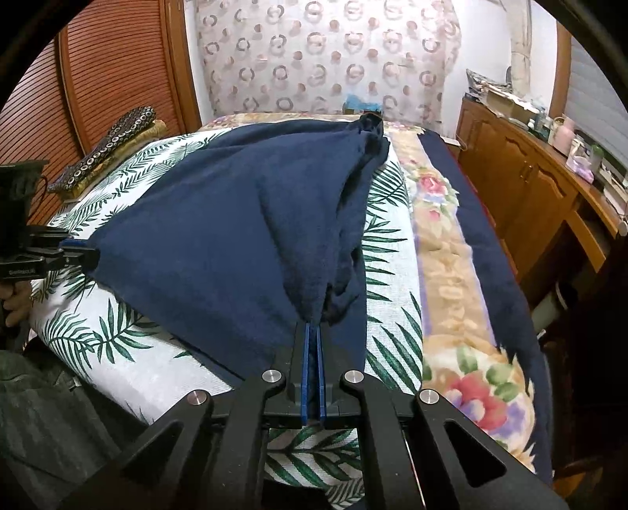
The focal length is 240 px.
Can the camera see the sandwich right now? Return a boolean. False
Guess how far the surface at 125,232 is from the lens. The depth of the surface at 125,232 is 17.6 cm.
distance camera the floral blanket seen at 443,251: The floral blanket seen at 443,251 has a depth from the camera of 53.6 cm.
